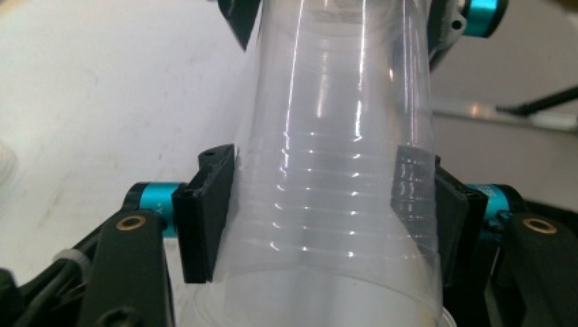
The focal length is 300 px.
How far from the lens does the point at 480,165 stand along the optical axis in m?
0.790

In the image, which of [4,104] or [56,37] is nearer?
[4,104]

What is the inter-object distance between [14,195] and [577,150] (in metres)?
1.172

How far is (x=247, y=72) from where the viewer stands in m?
0.326

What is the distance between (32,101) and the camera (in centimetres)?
29.3

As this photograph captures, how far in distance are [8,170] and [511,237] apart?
0.323 meters

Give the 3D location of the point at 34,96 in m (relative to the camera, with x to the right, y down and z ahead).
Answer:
(-0.258, -0.069, 0.298)

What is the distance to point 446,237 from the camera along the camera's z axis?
0.265 ft

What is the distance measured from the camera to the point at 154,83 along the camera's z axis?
313 mm

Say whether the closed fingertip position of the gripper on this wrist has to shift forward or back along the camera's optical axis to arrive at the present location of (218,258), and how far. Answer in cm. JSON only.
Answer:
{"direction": "back", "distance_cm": 2.3}

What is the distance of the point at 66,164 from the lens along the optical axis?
24.5cm

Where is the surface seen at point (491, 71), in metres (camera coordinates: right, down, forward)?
(0.661, -0.302, 0.960)

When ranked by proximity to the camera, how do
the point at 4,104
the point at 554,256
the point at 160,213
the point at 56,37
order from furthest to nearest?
1. the point at 56,37
2. the point at 4,104
3. the point at 160,213
4. the point at 554,256

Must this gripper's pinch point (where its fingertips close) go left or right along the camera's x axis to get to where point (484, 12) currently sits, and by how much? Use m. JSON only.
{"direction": "right", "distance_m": 0.068}

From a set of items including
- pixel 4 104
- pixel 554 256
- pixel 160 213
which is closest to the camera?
pixel 554 256

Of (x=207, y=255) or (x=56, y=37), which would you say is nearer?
(x=207, y=255)

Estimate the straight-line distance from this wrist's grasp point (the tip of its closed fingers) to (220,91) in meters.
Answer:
0.224

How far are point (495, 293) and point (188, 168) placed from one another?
0.221 metres

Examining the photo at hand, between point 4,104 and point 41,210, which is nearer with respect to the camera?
point 41,210

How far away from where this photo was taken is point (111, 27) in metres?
0.384

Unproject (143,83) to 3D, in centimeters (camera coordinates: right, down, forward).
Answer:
(-15.4, -8.5, 31.3)

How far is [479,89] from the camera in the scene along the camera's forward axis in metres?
0.950

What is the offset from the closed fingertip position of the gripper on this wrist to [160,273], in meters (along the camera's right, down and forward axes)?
(-0.034, 0.013, -0.059)

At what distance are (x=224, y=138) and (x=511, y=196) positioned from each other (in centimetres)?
22.3

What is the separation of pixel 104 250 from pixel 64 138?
10.41 inches

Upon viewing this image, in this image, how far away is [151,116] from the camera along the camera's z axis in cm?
28.2

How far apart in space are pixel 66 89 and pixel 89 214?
6.64 inches
